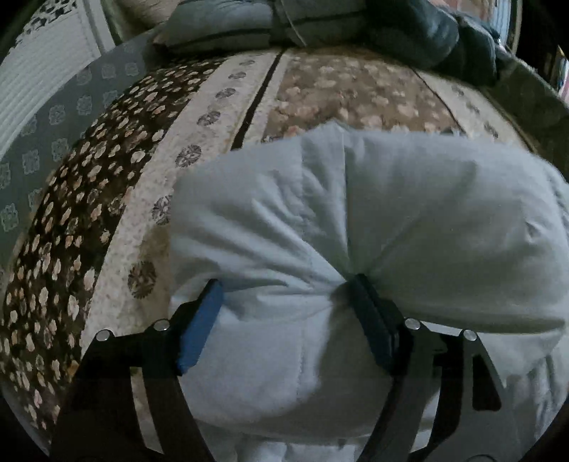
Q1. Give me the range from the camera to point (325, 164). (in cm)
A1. Looks like 12.4 centimetres.

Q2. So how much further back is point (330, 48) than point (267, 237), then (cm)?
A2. Point (330, 48) is farther by 42.5 centimetres.

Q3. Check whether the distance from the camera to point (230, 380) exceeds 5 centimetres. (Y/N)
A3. Y

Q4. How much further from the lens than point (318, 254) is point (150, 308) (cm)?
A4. Around 8.0 centimetres, I think.

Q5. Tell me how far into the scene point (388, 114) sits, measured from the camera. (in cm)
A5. Depth: 31.3 centimetres.

